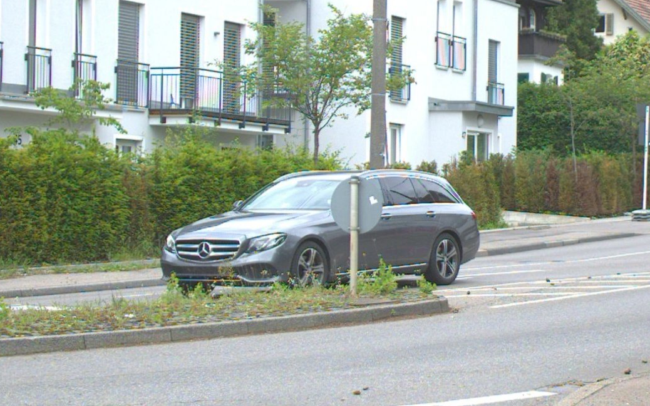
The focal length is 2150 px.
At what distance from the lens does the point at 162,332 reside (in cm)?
1825

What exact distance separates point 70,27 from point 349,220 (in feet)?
77.6

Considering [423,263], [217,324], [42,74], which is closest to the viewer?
[217,324]

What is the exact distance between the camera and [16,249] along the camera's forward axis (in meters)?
32.9

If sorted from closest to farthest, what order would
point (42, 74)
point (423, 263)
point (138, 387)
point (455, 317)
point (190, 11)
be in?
point (138, 387) < point (455, 317) < point (423, 263) < point (42, 74) < point (190, 11)

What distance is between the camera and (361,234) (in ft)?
73.7

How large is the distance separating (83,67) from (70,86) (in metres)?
6.00

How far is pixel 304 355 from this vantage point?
1748 cm

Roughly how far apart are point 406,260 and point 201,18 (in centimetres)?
2578

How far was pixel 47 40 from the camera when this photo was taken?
147 ft

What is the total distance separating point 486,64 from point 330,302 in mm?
44977

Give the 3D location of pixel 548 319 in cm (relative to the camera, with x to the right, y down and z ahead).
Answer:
(225, 117, 2157)

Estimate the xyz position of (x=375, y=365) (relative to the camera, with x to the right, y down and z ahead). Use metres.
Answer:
(0.40, 1.26, 16.73)

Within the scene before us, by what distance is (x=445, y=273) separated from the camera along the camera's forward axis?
26945mm

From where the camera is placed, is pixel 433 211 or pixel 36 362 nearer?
pixel 36 362

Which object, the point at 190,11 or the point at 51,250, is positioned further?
the point at 190,11

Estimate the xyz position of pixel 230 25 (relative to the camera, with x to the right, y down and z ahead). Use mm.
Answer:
(-2286, -4249, 51779)

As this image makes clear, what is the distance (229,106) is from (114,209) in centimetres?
1739

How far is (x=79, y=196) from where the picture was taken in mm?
33844

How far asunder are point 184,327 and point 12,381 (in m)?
3.45

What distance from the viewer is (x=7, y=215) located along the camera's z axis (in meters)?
32.6

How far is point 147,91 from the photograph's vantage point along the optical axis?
48416 millimetres
